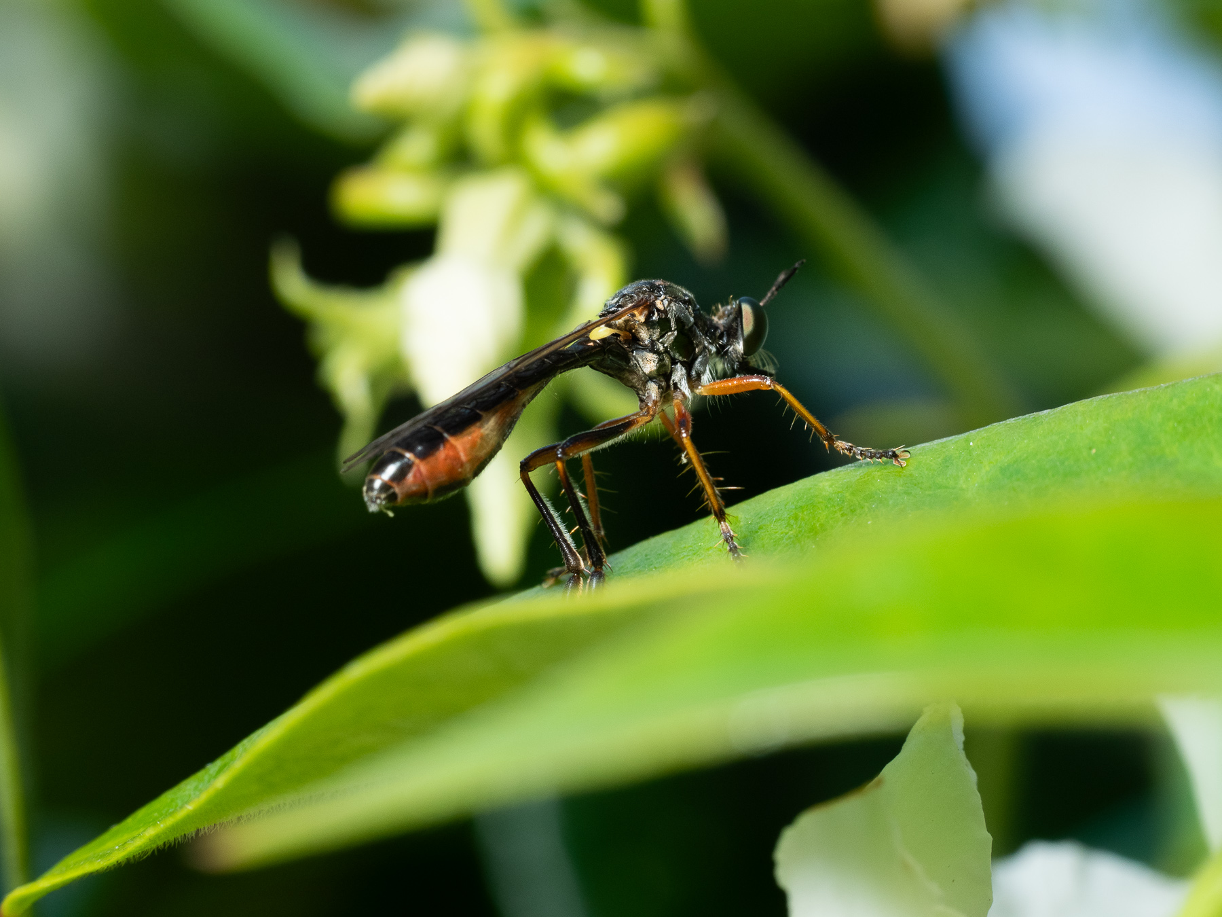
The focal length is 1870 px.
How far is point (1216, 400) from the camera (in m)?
0.033
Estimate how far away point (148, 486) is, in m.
0.063
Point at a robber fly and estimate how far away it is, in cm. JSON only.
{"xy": [618, 350], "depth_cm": 5.5}
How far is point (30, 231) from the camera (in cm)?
7.2
